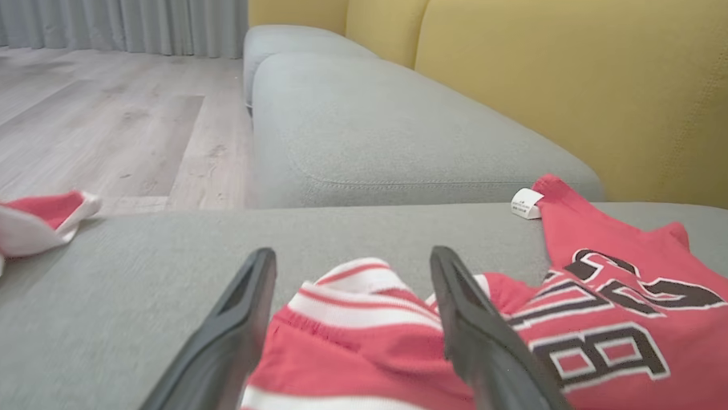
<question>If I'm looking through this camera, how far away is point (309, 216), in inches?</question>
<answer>~14.1 in</answer>
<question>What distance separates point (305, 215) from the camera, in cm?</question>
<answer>~35.8 cm</answer>
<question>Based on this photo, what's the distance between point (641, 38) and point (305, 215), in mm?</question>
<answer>~671 mm</answer>
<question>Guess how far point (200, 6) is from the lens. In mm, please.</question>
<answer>~3078 mm</answer>
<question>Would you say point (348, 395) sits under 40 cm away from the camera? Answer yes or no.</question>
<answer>Yes</answer>
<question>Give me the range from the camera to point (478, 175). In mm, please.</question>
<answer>~589 mm</answer>
